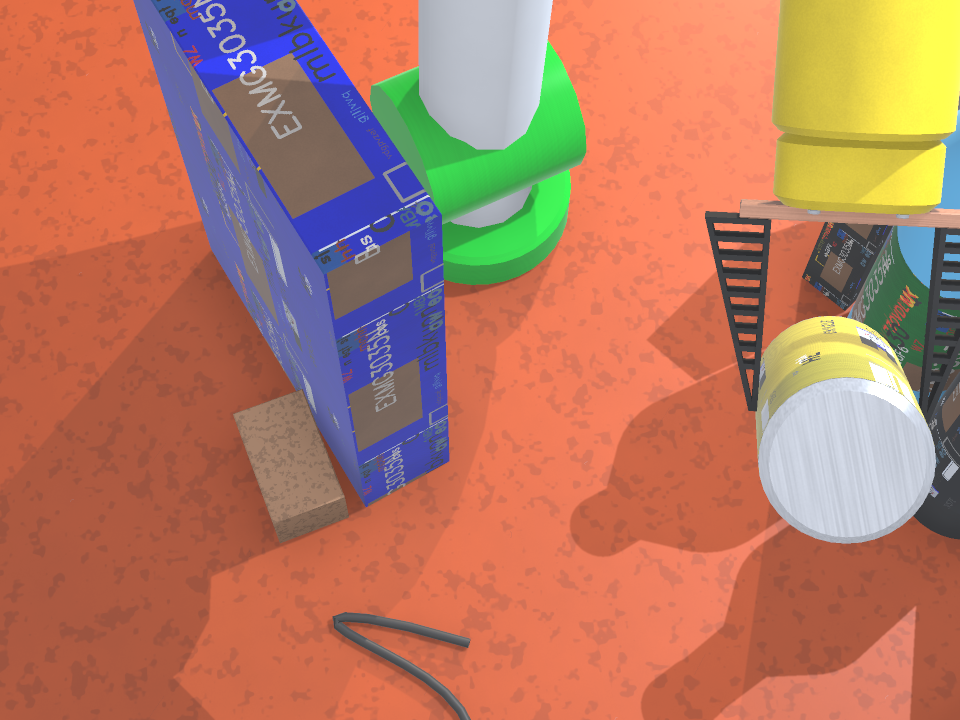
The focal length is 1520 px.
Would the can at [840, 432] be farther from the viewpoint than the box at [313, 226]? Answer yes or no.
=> no
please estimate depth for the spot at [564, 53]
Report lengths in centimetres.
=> 110.3 cm
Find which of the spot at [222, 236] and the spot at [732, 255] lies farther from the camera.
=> the spot at [222, 236]
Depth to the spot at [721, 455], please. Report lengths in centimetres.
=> 97.1 cm
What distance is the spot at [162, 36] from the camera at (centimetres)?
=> 76.2 cm
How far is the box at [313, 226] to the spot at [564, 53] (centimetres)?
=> 46.9 cm
